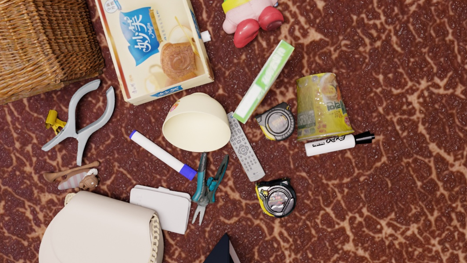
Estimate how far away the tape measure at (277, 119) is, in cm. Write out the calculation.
Edge pixels: (262, 132), (293, 116)
True size across the line of sight ≈ 6.3 cm
Size in the image = sqrt((293 - 262)^2 + (132 - 116)^2) = 35 px
Focal length ≈ 400 px
Distance from the camera = focal length * true size / size in the image = 400 * 6.3 / 35 = 72.0 cm
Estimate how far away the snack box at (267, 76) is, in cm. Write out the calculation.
Edge pixels: (289, 43), (238, 120)
True size across the line of sight ≈ 15.1 cm
Size in the image = sqrt((289 - 238)^2 + (120 - 43)^2) = 92 px
Distance from the camera = focal length * true size / size in the image = 400 * 15.1 / 92 = 65.7 cm
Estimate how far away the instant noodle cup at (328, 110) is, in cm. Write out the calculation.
Edge pixels: (325, 72), (325, 137)
True size across the line of sight ≈ 11.3 cm
Size in the image = 137 - 72 = 65 px
Distance from the camera = focal length * true size / size in the image = 400 * 11.3 / 65 = 69.5 cm
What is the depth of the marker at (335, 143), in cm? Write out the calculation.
Edge pixels: (305, 150), (374, 135)
True size across the line of sight ≈ 13.0 cm
Size in the image = sqrt((374 - 305)^2 + (150 - 135)^2) = 71 px
Distance from the camera = focal length * true size / size in the image = 400 * 13.0 / 71 = 73.2 cm
